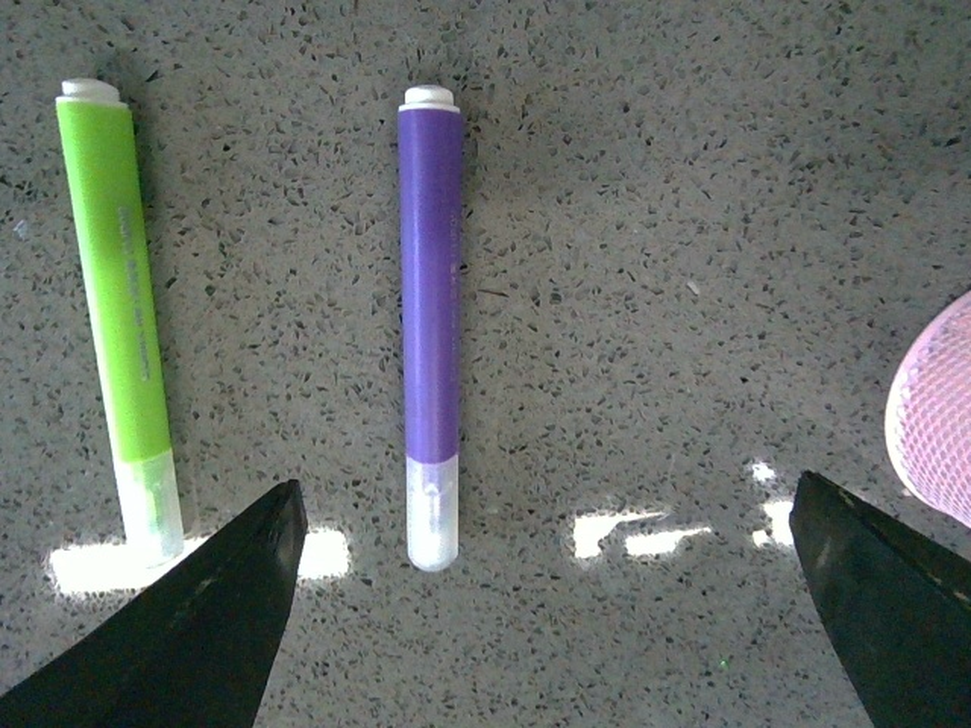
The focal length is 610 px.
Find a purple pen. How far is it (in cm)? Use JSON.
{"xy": [430, 120], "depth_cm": 14.6}
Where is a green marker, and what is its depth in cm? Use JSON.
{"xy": [93, 114], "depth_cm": 14.4}
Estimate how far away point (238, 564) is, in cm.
7.6
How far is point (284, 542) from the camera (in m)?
0.088
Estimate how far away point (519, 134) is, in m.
0.159
